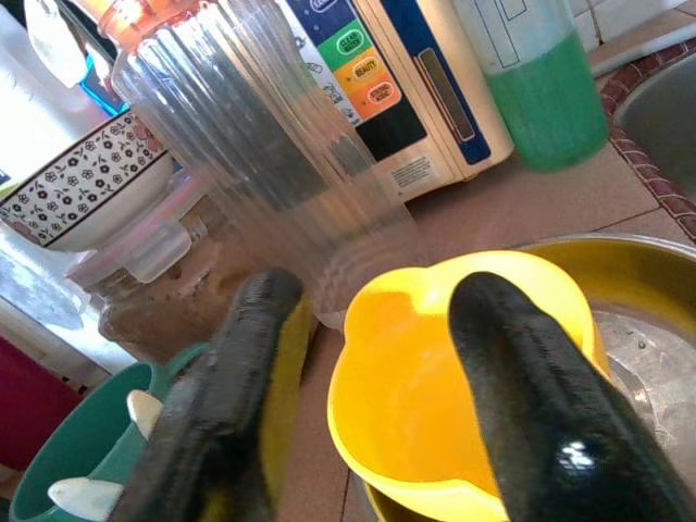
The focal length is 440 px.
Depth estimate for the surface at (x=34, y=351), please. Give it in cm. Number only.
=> 45.5
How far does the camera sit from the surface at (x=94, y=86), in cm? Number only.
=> 36.8
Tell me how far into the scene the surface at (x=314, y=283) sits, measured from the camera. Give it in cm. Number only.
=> 26.5
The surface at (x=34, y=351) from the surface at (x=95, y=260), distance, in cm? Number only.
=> 30.0
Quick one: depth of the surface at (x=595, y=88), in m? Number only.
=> 0.291
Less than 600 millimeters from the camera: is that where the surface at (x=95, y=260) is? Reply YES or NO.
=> YES
